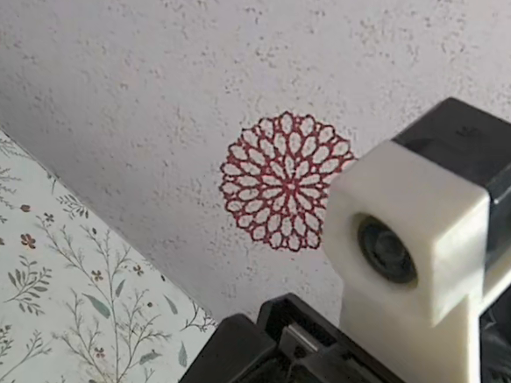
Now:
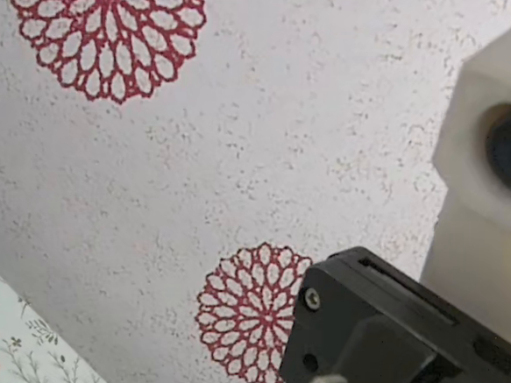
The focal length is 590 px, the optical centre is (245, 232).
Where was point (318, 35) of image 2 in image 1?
out of view
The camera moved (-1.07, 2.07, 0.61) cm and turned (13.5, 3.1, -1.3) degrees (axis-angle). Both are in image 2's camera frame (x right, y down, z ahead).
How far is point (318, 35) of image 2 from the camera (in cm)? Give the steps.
Same point in image 1: out of view, so can't triangulate
Depth by eye ~ 59.9 cm
